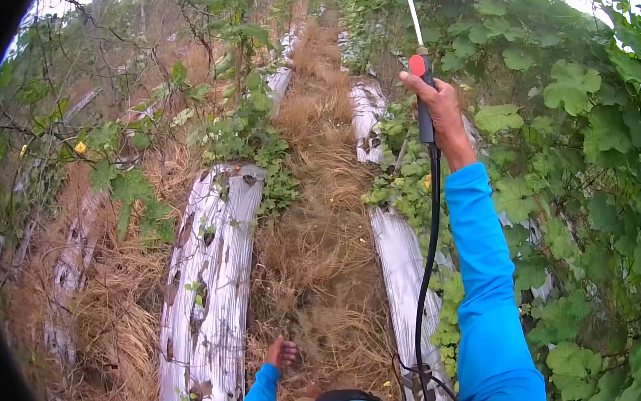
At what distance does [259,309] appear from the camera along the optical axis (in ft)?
4.397

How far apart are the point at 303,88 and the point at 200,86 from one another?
2522 millimetres

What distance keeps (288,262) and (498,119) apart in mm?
1328

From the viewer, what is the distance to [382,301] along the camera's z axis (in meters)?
1.487

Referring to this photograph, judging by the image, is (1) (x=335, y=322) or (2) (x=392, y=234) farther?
(2) (x=392, y=234)

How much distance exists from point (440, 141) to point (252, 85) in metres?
1.585

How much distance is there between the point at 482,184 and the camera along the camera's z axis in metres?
0.285

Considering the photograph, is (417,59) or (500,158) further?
(500,158)

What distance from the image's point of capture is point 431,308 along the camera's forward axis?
1.322 m

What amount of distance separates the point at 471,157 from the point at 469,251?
0.141 metres

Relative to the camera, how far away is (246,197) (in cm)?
177.4

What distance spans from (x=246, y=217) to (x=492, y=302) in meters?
1.571

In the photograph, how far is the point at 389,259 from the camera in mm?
1617

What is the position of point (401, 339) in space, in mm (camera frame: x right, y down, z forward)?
(486, 875, 1274)

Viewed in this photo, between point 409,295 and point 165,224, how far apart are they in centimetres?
140.2

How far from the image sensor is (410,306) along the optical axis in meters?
1.366

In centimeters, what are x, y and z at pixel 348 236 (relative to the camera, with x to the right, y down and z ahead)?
(20.0, 26.2, 174.3)

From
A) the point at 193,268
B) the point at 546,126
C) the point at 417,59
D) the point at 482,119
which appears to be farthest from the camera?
the point at 193,268

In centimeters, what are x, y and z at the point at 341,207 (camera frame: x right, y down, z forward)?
(16.6, 5.9, 193.6)

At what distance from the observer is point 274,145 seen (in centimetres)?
218.7

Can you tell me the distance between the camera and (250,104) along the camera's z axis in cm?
166.6

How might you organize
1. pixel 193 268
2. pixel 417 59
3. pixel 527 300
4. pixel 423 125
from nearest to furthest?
pixel 417 59, pixel 423 125, pixel 193 268, pixel 527 300

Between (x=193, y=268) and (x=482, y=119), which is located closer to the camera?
(x=482, y=119)
